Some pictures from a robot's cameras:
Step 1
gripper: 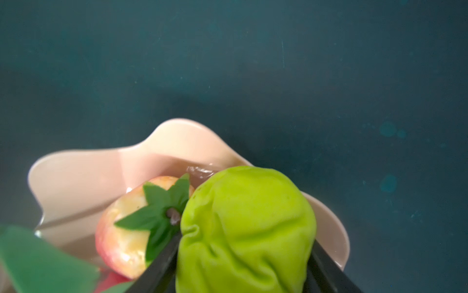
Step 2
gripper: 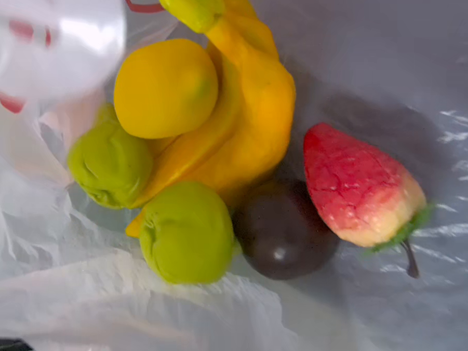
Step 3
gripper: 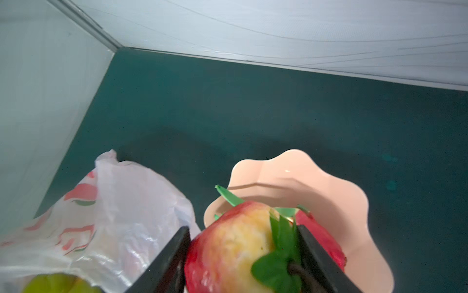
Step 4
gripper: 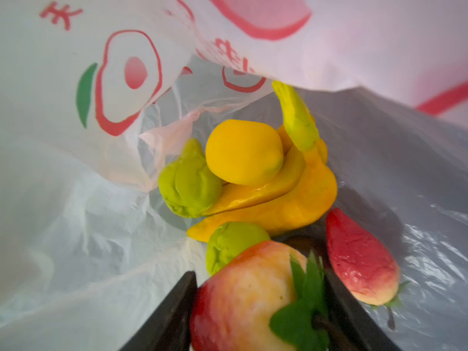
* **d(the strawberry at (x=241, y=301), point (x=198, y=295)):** 2cm.
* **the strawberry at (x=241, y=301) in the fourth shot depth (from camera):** 7cm.
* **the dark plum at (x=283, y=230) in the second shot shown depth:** 22cm.
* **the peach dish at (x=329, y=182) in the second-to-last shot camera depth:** 25cm.
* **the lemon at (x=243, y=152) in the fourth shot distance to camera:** 17cm.
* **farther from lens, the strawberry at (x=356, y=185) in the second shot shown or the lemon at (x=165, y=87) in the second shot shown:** The lemon.
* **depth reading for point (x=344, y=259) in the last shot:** 15cm.
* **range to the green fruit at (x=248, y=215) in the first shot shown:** 6cm.
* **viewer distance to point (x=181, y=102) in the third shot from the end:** 23cm.
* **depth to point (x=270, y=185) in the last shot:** 19cm.
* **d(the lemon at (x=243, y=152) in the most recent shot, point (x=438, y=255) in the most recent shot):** 18cm.
